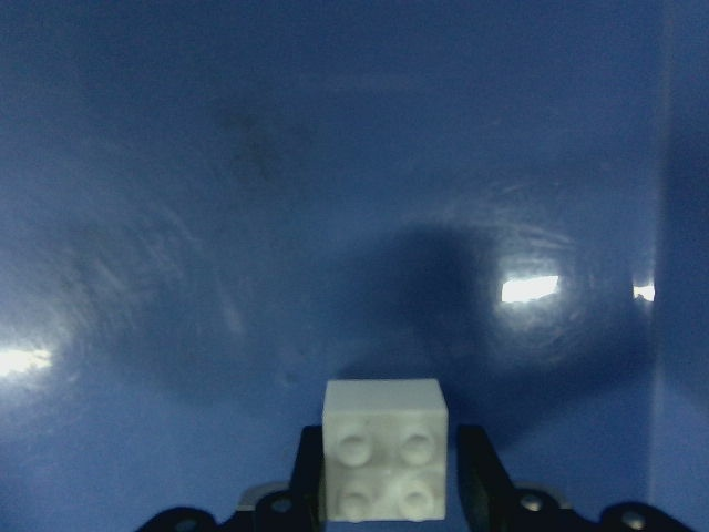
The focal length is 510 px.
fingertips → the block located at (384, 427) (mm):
31
